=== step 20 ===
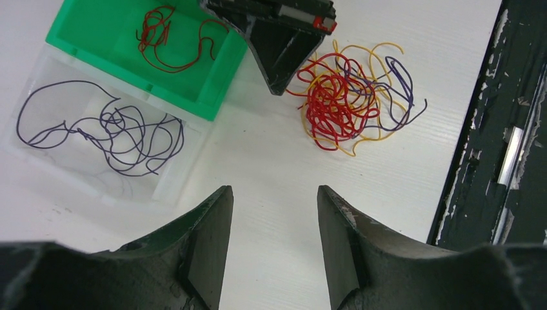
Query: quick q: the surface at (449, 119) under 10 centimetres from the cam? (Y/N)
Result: N.
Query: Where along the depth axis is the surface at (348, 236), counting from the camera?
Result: Estimated at 8.4 centimetres.
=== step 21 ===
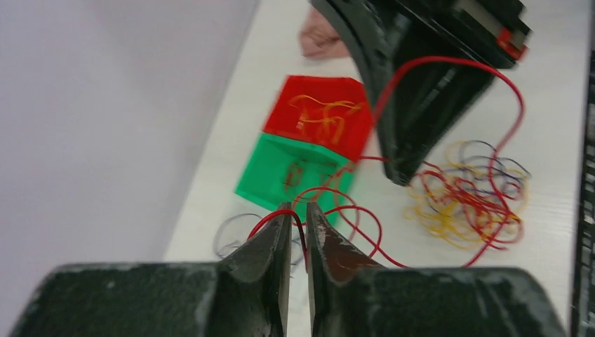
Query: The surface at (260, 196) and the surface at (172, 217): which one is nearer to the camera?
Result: That's the surface at (260, 196).
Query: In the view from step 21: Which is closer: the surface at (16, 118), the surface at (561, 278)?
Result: The surface at (561, 278) is nearer.
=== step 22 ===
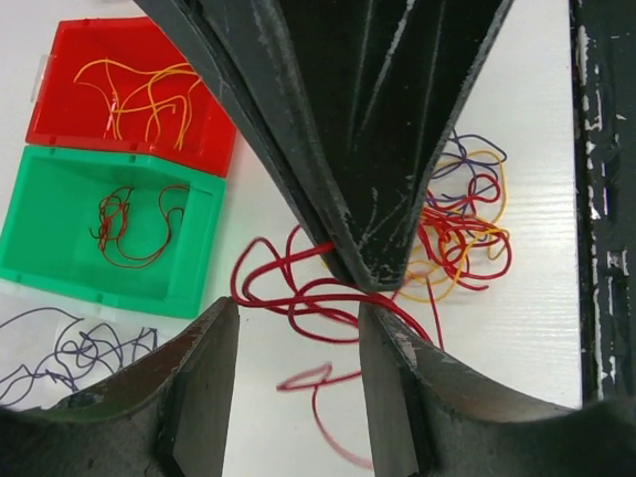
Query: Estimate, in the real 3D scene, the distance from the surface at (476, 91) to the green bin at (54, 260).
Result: It comes to 40.3 centimetres.
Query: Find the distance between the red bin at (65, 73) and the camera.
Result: The red bin at (65, 73) sits about 43.4 centimetres away.
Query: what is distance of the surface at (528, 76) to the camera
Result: Approximately 36.9 centimetres.
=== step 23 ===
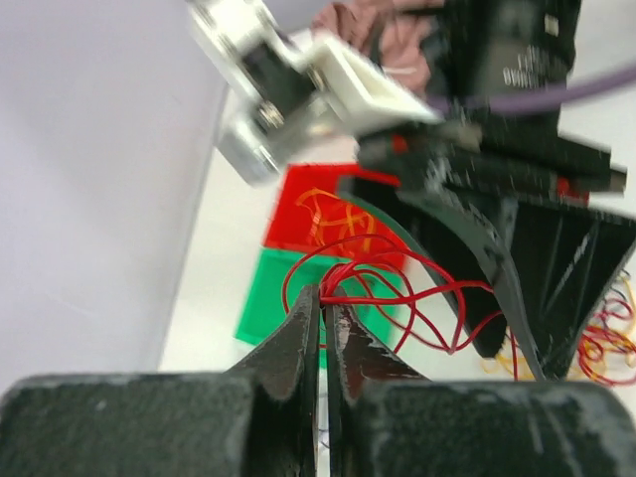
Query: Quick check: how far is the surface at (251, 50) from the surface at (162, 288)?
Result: The distance is about 69.6 centimetres.
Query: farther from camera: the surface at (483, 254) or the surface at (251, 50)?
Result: The surface at (483, 254) is farther.
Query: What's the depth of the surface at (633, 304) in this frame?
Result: 38.2 centimetres, roughly.
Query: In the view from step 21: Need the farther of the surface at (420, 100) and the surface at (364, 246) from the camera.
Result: The surface at (364, 246) lies farther out.
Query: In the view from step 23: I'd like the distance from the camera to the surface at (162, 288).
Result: Close to 76.2 centimetres.
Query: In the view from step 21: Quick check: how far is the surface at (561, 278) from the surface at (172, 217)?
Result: ~72.0 centimetres
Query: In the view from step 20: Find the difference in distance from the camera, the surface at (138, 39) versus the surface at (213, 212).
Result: My estimate is 24.3 centimetres.
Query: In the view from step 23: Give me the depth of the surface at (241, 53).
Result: Roughly 13.0 centimetres from the viewpoint.
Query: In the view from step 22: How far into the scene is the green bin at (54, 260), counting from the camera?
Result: 44.2 centimetres.
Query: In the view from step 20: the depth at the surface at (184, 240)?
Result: Roughly 7.8 centimetres from the viewpoint.
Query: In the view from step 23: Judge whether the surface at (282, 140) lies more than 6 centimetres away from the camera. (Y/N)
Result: Y.
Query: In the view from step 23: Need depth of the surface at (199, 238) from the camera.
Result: It's roughly 77.3 centimetres from the lens.
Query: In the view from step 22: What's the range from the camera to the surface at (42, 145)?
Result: The surface at (42, 145) sits about 40.7 centimetres away.
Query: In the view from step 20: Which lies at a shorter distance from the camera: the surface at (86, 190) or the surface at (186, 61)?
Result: The surface at (86, 190) is the nearer one.
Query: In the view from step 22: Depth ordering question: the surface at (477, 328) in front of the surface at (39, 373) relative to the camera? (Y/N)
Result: Y.
